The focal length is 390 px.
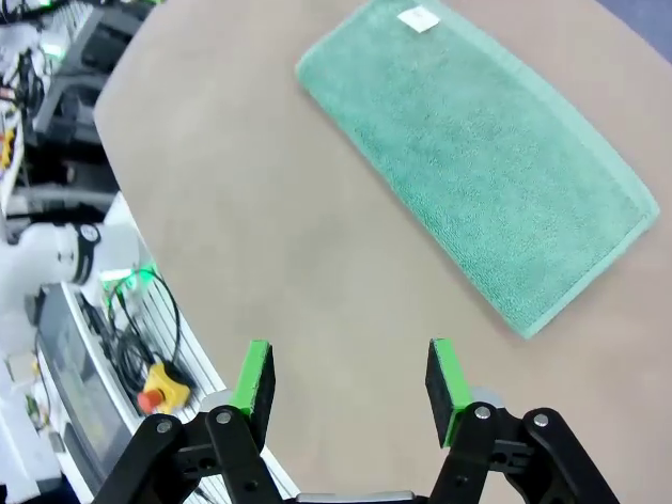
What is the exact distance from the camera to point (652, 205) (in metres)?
0.240

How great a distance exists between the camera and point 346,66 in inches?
14.28

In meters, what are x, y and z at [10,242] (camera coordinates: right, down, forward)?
(-0.541, -0.017, 0.479)

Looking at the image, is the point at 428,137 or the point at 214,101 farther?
the point at 214,101

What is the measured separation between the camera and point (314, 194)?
0.390m

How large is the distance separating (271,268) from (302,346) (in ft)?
0.295

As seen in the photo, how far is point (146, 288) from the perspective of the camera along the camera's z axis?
73.0 cm

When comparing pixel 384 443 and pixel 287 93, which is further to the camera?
pixel 287 93

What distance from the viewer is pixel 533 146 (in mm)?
288

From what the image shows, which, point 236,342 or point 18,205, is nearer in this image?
point 236,342

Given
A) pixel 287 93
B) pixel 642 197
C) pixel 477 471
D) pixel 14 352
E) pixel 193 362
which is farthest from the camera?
pixel 14 352

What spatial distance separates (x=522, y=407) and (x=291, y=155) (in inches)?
13.28

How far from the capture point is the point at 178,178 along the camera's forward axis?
491 millimetres

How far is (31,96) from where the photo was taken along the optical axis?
3.954 feet

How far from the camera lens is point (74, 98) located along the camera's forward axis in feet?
5.484

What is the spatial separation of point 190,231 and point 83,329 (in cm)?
57.4

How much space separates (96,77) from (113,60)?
175mm

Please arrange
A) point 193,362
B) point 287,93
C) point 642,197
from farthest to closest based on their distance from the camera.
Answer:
point 193,362
point 287,93
point 642,197

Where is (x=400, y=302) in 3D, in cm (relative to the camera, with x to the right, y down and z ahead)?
(5.8, 4.6, 34.5)

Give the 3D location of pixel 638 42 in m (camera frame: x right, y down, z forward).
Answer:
(0.279, -0.195, 0.238)

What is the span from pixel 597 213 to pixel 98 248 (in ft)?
2.553

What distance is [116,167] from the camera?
1.884 feet

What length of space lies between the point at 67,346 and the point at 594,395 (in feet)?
3.643
